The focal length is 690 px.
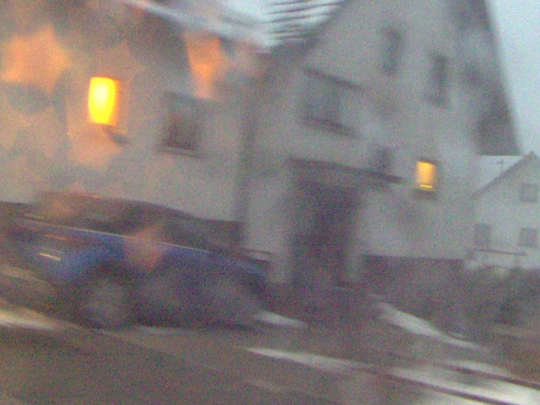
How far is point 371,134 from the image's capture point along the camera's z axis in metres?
15.4

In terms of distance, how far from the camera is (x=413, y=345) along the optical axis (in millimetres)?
11635

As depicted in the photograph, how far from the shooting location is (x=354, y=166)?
15.0 m

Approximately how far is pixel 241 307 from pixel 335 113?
561cm

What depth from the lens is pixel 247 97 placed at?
13769 millimetres

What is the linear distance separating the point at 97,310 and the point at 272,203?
5873 millimetres

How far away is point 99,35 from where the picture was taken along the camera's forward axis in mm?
11349

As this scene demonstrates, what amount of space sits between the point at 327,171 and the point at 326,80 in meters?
2.08

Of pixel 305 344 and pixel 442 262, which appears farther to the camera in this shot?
pixel 442 262

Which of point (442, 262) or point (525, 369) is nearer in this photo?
point (525, 369)

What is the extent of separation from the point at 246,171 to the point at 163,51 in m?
2.79

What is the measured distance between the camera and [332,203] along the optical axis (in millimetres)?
14717

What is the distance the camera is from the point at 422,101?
1764cm

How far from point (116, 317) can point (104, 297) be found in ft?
1.02

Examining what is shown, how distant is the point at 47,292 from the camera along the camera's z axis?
8077 mm

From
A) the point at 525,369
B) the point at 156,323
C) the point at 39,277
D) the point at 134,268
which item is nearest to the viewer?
the point at 525,369

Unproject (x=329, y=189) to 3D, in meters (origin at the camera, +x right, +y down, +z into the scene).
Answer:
(1.29, -0.24, 14.59)

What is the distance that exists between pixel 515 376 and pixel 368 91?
33.1 feet

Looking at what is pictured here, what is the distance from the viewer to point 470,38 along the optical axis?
1218 millimetres

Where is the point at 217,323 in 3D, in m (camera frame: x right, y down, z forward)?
(-0.81, 1.84, 10.84)

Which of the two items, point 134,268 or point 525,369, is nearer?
point 525,369

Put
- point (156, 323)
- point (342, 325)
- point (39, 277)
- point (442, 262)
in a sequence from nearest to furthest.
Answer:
1. point (39, 277)
2. point (156, 323)
3. point (342, 325)
4. point (442, 262)

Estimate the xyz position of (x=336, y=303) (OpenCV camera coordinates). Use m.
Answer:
(1.34, 1.94, 13.53)
